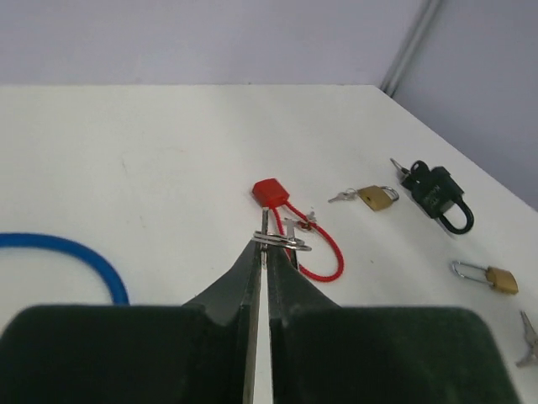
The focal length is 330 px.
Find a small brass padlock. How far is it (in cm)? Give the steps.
Position in the image: (376, 197)
Endpoints: (370, 186), (389, 205)
Span in pixels = sqrt((389 - 370)^2 + (205 - 186)^2) = 27 px
Actual span: about 3.7 cm
Distance = focal length * actual span / span in pixels = 330 * 3.7 / 27 = 45.2 cm
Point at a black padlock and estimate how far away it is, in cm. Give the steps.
Position in the image: (434, 189)
Endpoints: (414, 164), (468, 230)
Span in pixels = sqrt((468 - 414)^2 + (230 - 164)^2) = 85 px
Actual span: about 11.8 cm
Distance = focal length * actual span / span in pixels = 330 * 11.8 / 85 = 45.8 cm
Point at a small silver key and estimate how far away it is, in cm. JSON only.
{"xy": [350, 194], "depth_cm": 43.5}
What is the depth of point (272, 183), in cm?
38.7
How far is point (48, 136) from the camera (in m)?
0.382
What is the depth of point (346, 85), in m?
0.714
